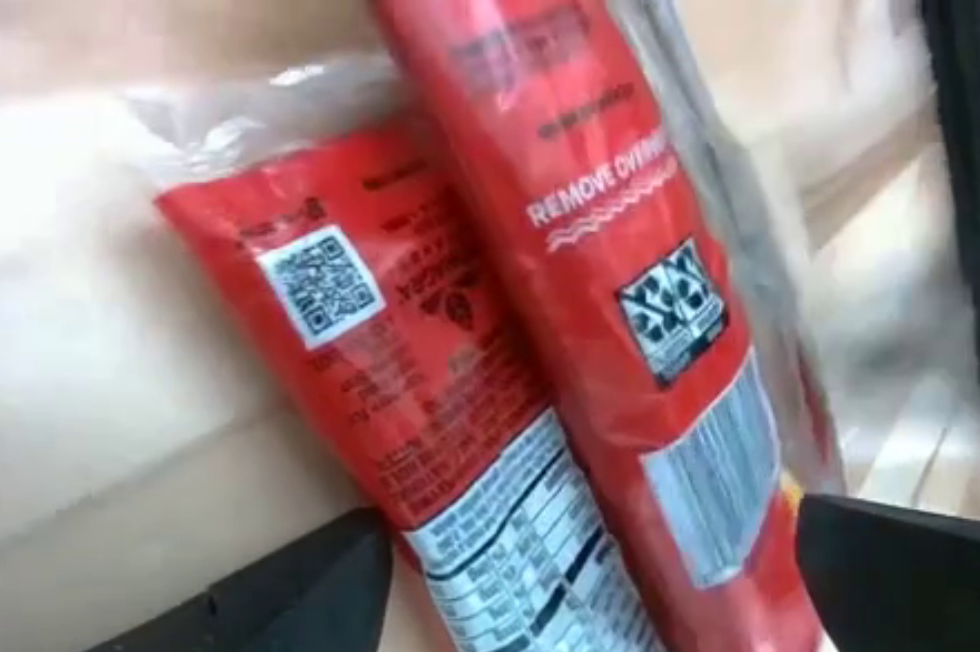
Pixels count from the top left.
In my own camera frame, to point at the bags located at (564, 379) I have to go up.
